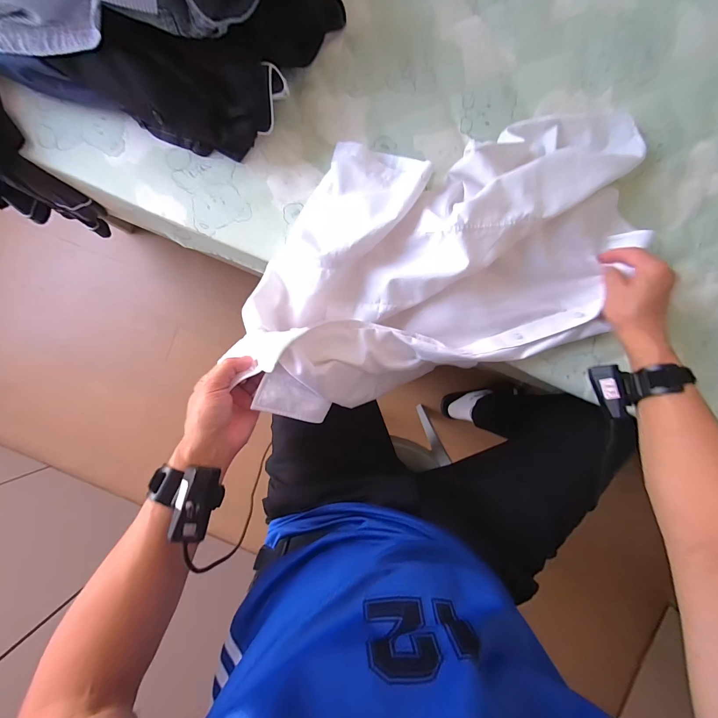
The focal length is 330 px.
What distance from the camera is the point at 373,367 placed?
477 mm

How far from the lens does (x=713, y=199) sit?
50.6 cm

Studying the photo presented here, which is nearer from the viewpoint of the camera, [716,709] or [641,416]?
[716,709]

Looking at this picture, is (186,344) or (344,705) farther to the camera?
(186,344)

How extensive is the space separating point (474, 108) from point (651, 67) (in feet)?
0.912

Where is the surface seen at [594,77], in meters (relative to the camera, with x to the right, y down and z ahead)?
(0.366, -0.437, 0.510)

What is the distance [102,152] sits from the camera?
514mm

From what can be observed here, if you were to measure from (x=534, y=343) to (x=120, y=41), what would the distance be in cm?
67.9

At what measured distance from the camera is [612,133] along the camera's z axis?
497 mm

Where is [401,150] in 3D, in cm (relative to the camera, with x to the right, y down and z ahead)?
(6.7, -32.8, 51.6)

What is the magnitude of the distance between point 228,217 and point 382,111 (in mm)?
292

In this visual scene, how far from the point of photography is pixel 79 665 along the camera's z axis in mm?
265

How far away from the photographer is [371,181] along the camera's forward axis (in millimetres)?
477

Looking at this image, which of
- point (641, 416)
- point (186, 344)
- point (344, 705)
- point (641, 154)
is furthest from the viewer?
point (186, 344)

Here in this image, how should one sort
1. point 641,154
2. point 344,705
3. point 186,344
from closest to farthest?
point 344,705
point 641,154
point 186,344

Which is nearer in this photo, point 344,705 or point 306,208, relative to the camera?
point 344,705

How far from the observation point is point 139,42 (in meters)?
0.408

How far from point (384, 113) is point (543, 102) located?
245 mm

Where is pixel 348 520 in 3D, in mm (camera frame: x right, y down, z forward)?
(-14, 216, 438)

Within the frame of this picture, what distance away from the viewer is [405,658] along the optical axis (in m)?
0.245

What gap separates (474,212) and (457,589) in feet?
1.425

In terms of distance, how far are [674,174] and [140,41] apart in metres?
0.773

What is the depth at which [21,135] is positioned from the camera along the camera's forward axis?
521 mm
